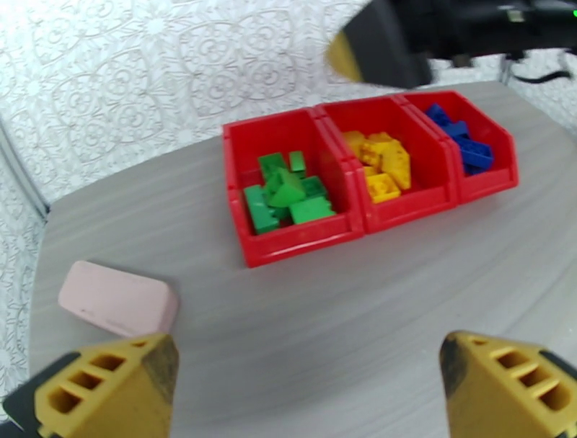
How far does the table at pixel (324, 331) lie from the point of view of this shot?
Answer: 10.2 in
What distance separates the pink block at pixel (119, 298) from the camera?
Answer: 10.0 in
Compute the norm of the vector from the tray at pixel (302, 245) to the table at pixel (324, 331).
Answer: 3.3 in
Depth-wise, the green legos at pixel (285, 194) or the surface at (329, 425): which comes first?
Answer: The surface at (329, 425)
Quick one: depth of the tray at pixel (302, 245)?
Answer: 11.3 in
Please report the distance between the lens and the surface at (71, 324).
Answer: 10.2 in
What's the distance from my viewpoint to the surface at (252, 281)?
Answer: 11.8 in
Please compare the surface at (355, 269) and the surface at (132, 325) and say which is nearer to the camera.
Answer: The surface at (132, 325)
